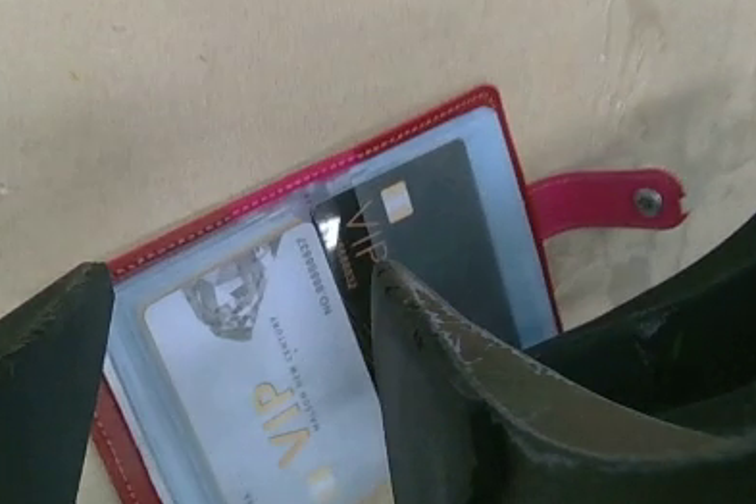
Would a line sliding down from the top of the photo reach the dark card @ x=418, y=214 before the wallet?

yes

If the image were mirrored left-to-right, which side would the wallet be on relative to the dark card @ x=418, y=214, left or right?

right

Which way would a fan aimed from the wallet at the dark card @ x=418, y=214 push the air, left or right as seen by the camera?

right

Which half of the picture (right or left) would you mask so that the part of the red cover @ x=576, y=199 disappears?

right

If fog creeps into the image from the bottom edge, which of the dark card @ x=418, y=214 or the wallet is swallowed first?

the wallet

